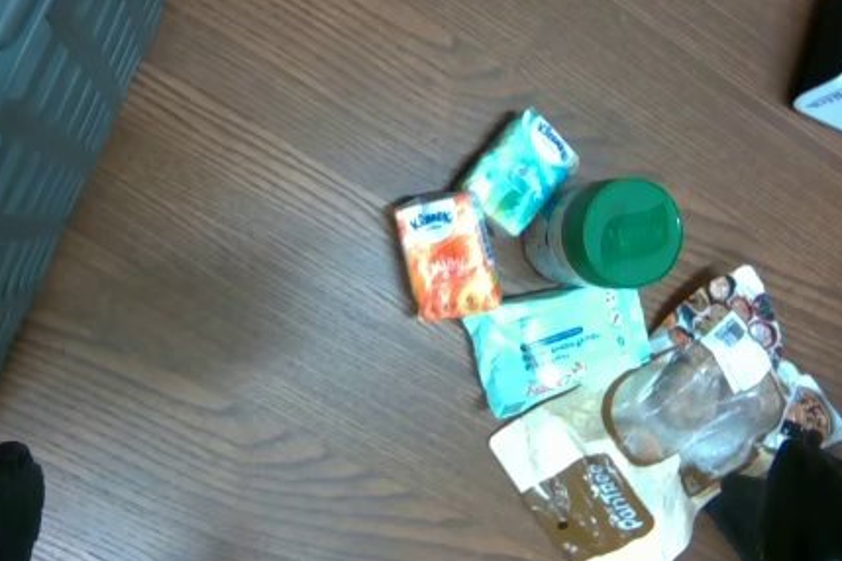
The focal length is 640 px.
(1) After flipping this image so top swaps with bottom, is the green-lidded container located at column 603, row 240 on the left or right?
Solution: right
(2) If this photo were cropped to just its right half, would most of the green-lidded container located at column 603, row 240 survive the crop?
Solution: yes
